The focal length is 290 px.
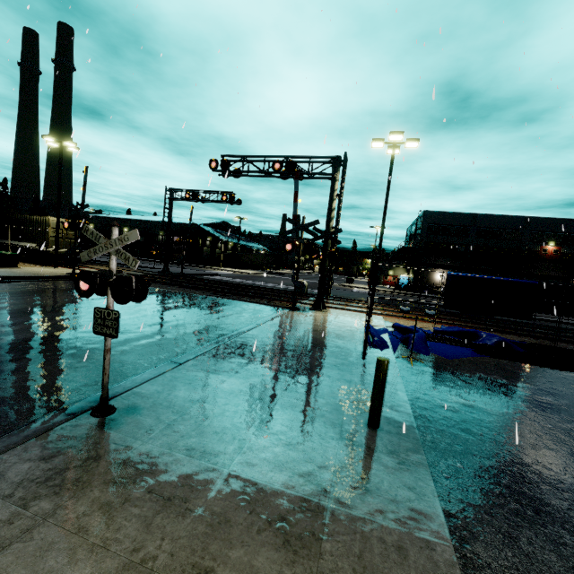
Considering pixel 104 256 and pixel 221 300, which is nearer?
pixel 221 300

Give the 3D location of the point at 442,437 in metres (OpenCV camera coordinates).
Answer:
(2.76, 2.67, 5.09)

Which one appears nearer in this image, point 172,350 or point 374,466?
point 374,466

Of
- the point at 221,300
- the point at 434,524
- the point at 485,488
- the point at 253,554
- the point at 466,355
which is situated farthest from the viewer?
the point at 221,300

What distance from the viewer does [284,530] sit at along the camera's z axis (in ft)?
9.28

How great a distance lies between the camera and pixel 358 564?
2.58 meters

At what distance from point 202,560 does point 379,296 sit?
31.5 meters

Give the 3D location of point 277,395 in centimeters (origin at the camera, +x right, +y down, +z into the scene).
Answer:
(-19, 213, 566)

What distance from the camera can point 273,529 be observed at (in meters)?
2.82

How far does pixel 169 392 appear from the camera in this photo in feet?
17.3

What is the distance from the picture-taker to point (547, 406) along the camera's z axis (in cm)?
698

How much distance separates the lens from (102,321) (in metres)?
4.29

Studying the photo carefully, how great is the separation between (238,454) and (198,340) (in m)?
6.07

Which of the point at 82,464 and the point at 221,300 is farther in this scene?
the point at 221,300

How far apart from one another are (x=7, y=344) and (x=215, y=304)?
9.72m

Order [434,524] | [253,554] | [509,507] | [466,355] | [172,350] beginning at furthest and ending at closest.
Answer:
[466,355] → [172,350] → [509,507] → [434,524] → [253,554]

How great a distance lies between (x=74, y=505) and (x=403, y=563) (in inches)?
126

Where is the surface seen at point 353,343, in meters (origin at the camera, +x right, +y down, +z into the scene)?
(2.38, 2.03, 10.23)

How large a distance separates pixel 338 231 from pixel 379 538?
14.4 metres

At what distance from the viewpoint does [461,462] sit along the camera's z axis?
4445 millimetres

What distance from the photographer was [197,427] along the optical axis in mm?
4328

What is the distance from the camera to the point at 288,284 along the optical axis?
121 ft

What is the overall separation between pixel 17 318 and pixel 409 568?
12.3 meters
